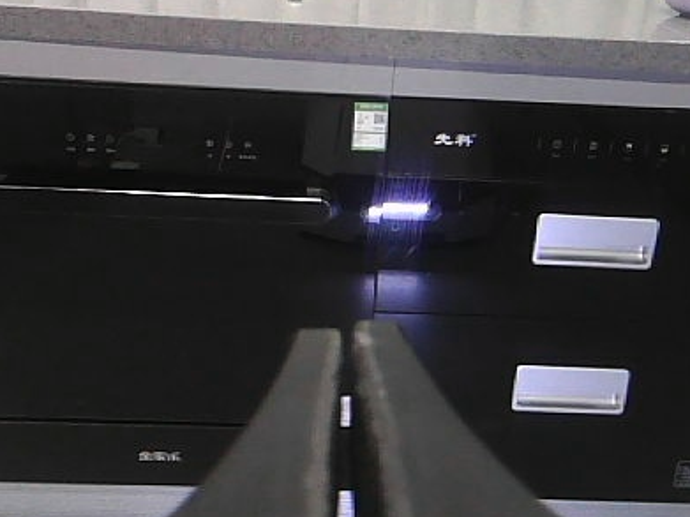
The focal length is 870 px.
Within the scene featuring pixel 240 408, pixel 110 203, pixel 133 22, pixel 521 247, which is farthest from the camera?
pixel 240 408

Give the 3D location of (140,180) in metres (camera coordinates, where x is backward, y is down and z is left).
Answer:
(-1.130, -0.100, 0.264)

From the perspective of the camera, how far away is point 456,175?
3.752 feet

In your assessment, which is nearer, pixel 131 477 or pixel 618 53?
pixel 618 53

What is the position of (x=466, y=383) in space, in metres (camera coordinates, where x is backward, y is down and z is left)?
(-1.289, 0.178, -0.174)

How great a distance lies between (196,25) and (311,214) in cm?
27.8

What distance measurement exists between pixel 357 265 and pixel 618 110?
0.394 m

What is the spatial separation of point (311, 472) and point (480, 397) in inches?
49.05

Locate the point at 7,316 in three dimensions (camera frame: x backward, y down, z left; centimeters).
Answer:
(-120.4, 7.7, 45.3)

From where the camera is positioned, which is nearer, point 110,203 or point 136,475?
point 110,203

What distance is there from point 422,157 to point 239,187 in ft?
0.793

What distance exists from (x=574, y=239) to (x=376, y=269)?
0.268 metres

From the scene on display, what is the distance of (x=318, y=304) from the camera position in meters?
1.220

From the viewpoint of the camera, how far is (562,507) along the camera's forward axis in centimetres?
139.6

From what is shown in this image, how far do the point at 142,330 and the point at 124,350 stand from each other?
1.57 inches

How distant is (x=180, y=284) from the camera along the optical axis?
1195 millimetres

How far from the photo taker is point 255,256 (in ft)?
3.879

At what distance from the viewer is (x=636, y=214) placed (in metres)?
1.177

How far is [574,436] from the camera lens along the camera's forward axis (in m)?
1.338

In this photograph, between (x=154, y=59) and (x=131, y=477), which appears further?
(x=131, y=477)

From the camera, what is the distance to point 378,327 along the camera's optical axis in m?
0.116

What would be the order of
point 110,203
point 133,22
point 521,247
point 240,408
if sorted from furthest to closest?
point 240,408, point 521,247, point 110,203, point 133,22

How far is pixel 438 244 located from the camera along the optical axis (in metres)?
1.187
